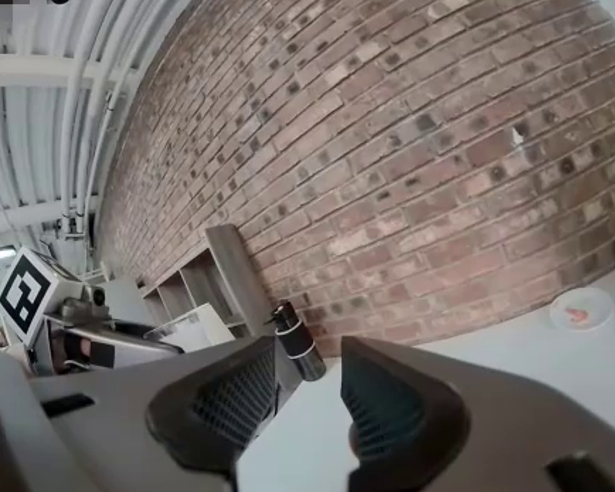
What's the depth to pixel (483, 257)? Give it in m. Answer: 0.416m
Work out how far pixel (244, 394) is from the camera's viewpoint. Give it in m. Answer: 0.078m
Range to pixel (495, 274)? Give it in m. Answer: 0.409m
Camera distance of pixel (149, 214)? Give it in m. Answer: 1.151m
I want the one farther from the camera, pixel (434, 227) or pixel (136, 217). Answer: pixel (136, 217)
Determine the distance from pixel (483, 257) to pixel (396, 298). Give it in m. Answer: 0.241m
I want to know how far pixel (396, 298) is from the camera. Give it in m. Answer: 0.545m
